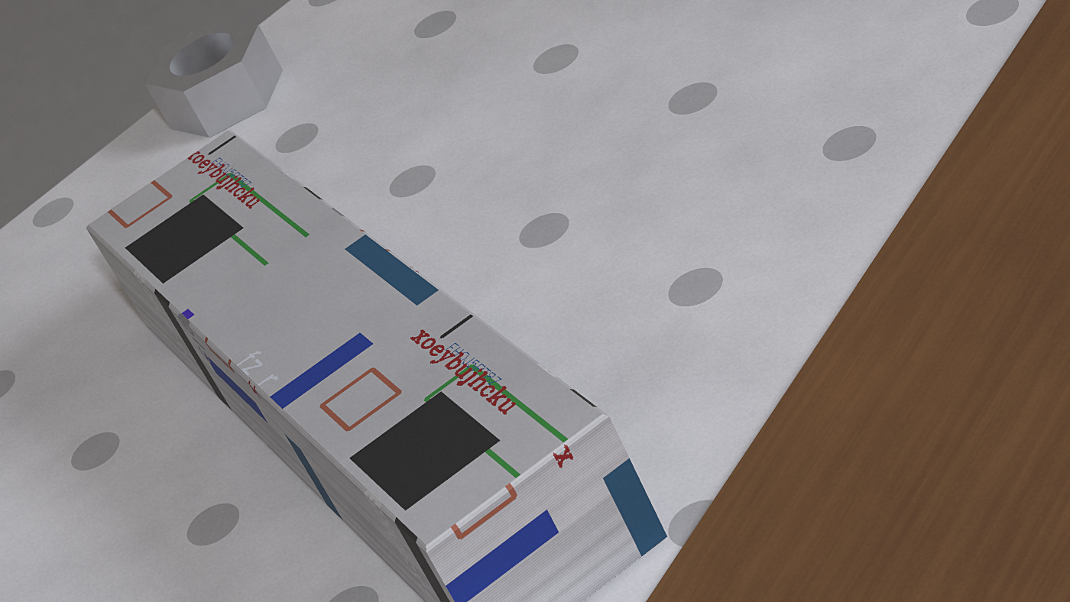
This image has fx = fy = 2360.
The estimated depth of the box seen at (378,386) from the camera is 0.491 m.
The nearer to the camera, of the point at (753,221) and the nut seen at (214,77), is the point at (753,221).
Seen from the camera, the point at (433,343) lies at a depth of 0.496 m.
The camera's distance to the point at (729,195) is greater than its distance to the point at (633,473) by 0.094 m.
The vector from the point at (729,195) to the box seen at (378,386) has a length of 0.113 m.
